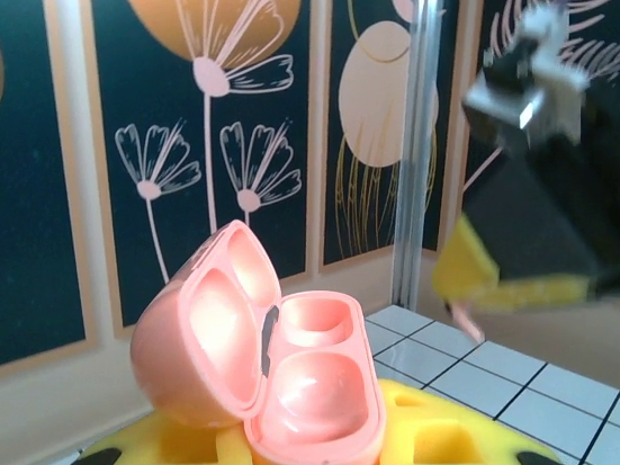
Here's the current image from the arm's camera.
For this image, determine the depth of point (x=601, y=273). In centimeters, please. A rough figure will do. 16 cm
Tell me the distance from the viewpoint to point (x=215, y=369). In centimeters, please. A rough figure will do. 6 cm
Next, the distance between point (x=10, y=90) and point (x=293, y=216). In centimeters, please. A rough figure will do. 40 cm
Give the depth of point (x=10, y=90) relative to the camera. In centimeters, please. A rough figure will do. 42 cm
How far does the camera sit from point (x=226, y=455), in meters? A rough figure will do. 0.06 m
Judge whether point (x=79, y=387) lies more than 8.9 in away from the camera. yep
